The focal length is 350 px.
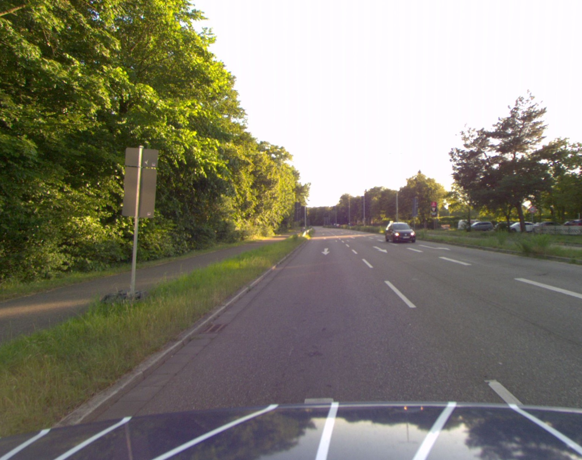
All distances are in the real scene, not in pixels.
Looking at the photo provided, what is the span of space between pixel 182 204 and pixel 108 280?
304 inches

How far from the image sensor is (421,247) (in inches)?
811

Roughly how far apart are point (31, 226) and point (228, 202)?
52.3 ft

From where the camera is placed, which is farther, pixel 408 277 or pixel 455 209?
pixel 455 209

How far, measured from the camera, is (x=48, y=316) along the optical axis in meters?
6.91

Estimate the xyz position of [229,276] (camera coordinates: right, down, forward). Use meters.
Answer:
(-1.68, 1.37, 10.44)

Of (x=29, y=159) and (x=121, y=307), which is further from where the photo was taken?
(x=29, y=159)

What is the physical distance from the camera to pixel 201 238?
21106 millimetres

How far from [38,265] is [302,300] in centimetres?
754

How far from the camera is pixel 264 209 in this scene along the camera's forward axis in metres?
36.7

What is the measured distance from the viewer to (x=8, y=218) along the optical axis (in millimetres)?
9344

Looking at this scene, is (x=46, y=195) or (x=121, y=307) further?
(x=46, y=195)

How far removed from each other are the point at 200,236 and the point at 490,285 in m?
16.5

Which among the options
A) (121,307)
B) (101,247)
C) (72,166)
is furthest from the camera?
(101,247)

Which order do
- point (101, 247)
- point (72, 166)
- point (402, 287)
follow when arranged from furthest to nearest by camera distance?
point (101, 247), point (72, 166), point (402, 287)

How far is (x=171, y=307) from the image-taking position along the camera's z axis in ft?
21.7

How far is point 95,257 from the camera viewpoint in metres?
12.3

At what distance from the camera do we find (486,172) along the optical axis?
110 feet

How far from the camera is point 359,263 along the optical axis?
14081mm

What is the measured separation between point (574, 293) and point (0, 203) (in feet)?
43.8

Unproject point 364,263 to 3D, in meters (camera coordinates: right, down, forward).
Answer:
(3.20, 1.38, 14.17)

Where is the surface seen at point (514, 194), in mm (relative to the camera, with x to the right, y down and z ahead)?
(22757, -3601, 32323)

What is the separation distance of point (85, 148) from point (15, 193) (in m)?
2.60
